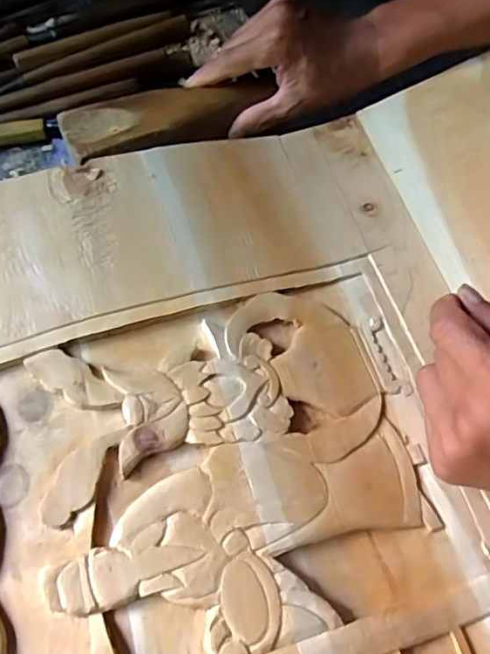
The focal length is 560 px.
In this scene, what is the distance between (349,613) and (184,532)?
0.098 metres

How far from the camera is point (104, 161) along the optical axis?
40.9 cm

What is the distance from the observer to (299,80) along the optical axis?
45.8 cm

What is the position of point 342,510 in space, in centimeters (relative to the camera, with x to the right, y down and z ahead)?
(5.5, 10.5, 31.8)

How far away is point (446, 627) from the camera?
302 mm

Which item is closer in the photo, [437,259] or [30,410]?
[30,410]

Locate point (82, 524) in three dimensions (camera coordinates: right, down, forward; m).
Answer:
(-0.087, 0.106, 0.296)

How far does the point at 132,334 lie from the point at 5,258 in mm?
101

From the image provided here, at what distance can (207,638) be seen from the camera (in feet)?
0.907

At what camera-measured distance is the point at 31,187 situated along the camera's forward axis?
1.296 feet

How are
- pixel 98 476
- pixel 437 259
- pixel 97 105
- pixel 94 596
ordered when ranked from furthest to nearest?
pixel 97 105
pixel 437 259
pixel 98 476
pixel 94 596

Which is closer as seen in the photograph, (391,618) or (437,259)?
(391,618)

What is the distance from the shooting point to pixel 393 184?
1.460 feet

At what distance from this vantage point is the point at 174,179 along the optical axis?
416 millimetres

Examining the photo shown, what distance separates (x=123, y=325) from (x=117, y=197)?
10.3 cm

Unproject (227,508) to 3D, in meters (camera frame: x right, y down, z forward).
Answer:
(-0.010, 0.100, 0.306)

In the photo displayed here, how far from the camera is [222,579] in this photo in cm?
28.9

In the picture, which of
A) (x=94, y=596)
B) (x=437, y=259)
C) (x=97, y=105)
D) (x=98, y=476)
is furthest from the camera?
(x=97, y=105)

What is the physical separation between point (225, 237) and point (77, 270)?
10.5cm

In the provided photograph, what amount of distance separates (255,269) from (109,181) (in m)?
0.124

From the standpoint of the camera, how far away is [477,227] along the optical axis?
0.413 metres

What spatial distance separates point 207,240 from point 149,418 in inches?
5.36
